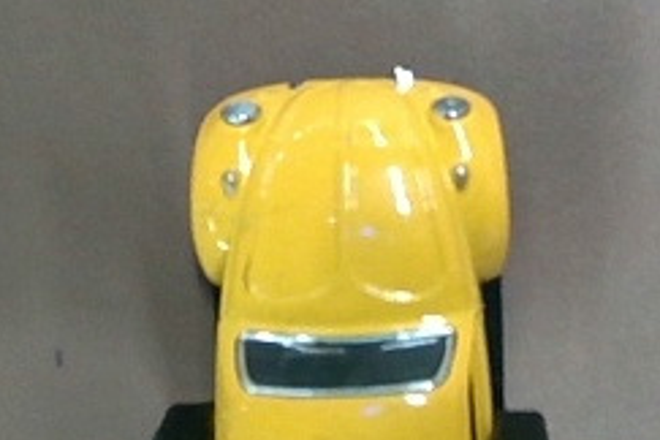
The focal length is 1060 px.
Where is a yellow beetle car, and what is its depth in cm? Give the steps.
Position in the image: (349, 202)
Opposite edges: (216, 405), (493, 400)
Span in the image = √((493 - 216)² + (405 - 400)²) = 277 px
Physical span ≈ 3.7 cm
Distance from the camera = focal length × physical span / span in the image = 1060 × 3.7 / 277 = 14.2 cm
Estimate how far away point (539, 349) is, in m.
0.171
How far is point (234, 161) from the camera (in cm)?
15.0
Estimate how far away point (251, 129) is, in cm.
15.2
